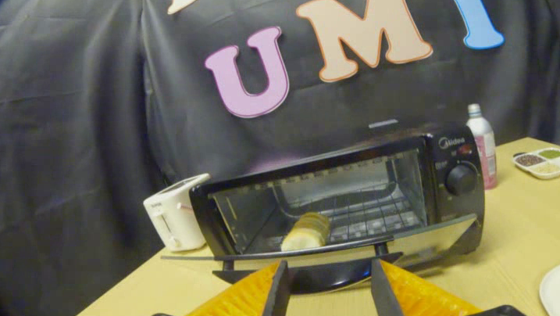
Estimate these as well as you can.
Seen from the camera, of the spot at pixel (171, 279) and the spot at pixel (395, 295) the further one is the spot at pixel (171, 279).
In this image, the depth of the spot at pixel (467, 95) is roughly 60.0 centimeters.
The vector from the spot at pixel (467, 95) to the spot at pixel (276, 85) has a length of 59.8 centimeters.
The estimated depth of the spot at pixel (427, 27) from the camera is 57.2 centimeters.
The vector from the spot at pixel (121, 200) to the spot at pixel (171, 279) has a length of 54.5 centimeters.
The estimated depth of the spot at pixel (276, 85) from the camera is 77.7 centimeters.
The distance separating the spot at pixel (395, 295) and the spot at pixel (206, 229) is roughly 26.5 centimeters.
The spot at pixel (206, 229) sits 31.0 centimeters from the camera.
